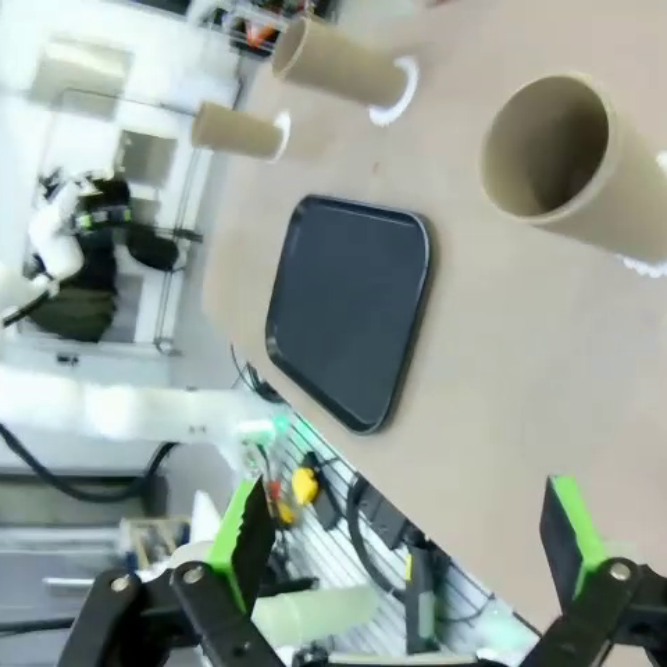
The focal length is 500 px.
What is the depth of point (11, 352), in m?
3.36
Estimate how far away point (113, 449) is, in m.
3.95
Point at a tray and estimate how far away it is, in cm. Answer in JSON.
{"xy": [353, 267], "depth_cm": 63.2}
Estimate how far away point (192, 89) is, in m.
3.44
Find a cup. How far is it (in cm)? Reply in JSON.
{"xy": [569, 167], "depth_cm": 30.2}
